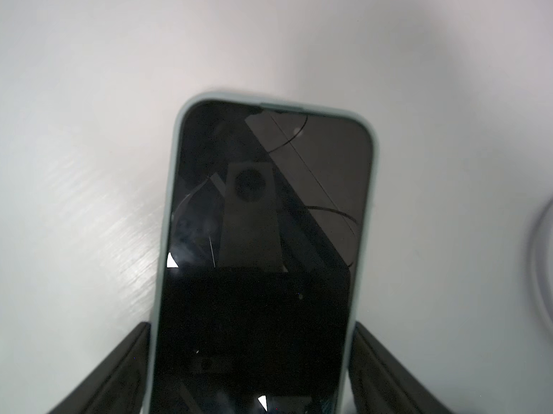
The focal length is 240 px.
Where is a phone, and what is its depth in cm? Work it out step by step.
Pixel: (273, 165)
Edge pixels: (160, 250), (359, 274)
Size in the image = √((359 − 160)² + (274 − 250)²) = 200 px
Physical size ≈ 7.8 cm
Depth = focal length × physical size / size in the image = 240 × 7.8 / 200 = 9.4 cm
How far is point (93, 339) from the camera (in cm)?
9.7
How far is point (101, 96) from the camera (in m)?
0.093
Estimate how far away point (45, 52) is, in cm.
9.1
